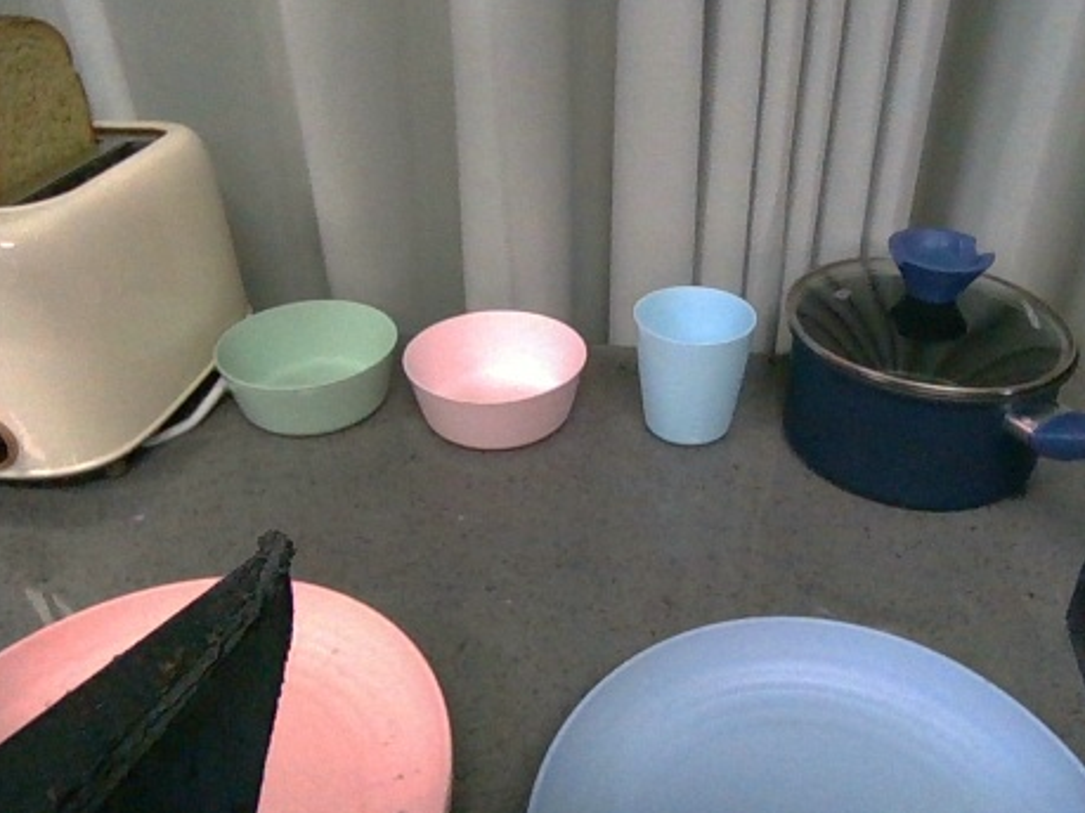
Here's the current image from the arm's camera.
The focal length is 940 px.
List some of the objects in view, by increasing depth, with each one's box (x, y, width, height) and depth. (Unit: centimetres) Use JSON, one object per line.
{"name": "light blue cup", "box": [634, 286, 122, 158], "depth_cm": 62.2}
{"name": "pink bowl", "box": [402, 312, 184, 137], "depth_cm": 64.2}
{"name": "green bowl", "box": [215, 300, 182, 135], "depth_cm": 65.5}

